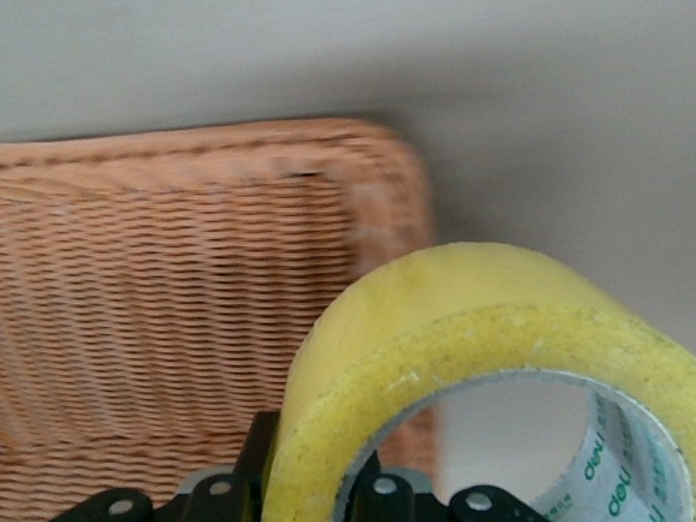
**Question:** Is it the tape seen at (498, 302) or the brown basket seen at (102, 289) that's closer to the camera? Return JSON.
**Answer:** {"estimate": "tape"}

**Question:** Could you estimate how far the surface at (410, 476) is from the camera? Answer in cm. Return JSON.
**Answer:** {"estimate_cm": 13.1}

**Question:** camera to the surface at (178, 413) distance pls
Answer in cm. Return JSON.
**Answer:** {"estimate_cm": 35.3}

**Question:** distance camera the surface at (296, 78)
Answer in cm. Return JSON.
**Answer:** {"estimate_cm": 26.5}

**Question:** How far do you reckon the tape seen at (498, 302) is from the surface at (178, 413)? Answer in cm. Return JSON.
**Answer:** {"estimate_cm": 29.3}

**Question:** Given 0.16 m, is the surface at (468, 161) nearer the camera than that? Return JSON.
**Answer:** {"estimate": false}

